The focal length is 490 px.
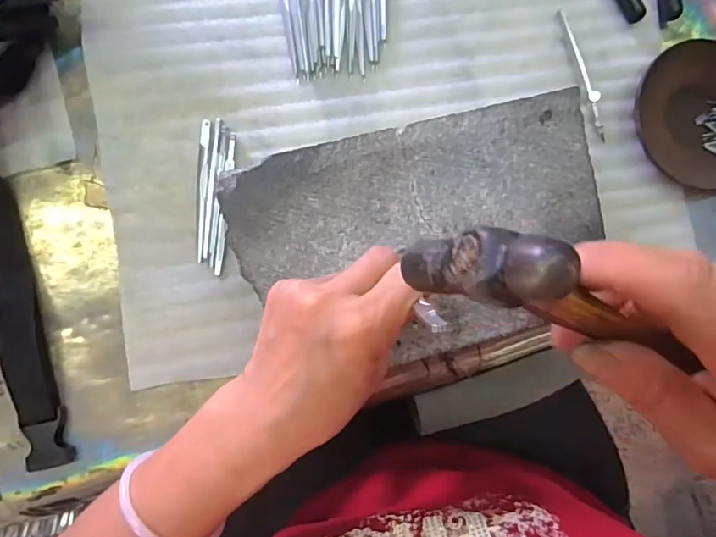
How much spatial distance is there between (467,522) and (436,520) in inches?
0.69

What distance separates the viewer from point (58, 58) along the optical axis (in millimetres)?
368

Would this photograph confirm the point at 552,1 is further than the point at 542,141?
Yes

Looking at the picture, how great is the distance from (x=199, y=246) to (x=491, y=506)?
0.860 feet

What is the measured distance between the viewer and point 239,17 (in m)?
0.375

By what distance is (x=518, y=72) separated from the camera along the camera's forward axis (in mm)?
385

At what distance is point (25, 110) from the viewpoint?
0.366 metres

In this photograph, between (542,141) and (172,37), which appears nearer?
(542,141)

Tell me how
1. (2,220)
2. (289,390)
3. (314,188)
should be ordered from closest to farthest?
(289,390) → (314,188) → (2,220)

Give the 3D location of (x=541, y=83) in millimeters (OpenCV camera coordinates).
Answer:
(147, -147, 386)

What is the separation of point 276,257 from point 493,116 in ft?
0.561

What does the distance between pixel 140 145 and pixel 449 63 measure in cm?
24.2

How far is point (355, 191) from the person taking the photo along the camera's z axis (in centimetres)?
31.9

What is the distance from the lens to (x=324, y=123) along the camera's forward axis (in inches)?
14.73

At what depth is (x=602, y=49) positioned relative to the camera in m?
0.392

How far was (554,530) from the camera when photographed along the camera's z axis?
0.807ft

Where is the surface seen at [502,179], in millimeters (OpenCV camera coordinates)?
(97, -59, 324)

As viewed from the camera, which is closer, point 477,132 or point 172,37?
point 477,132

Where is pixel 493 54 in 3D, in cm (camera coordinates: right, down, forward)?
(10.7, -16.9, 38.5)

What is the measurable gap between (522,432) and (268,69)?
0.422 meters

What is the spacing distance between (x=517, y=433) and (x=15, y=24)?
54.5 cm

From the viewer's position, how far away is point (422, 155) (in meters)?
0.321

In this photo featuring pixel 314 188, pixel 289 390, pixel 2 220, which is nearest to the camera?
pixel 289 390
